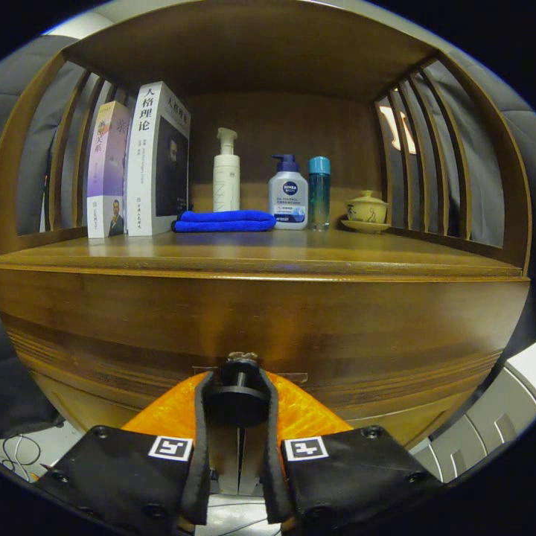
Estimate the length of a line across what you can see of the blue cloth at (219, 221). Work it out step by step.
Actual size ~ 13.5 cm
Edges: (176, 221), (275, 221)
Size in pixels = 275 - 176 = 99 px
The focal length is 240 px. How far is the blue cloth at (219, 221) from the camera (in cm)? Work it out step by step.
Distance = focal length * actual size / size in pixels = 240 * 13.5 / 99 = 32.7 cm
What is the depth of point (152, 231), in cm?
28.5
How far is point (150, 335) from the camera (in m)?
0.154
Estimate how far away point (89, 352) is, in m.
0.167
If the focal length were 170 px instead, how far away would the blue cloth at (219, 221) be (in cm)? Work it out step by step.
Distance = focal length * actual size / size in pixels = 170 * 13.5 / 99 = 23.2 cm
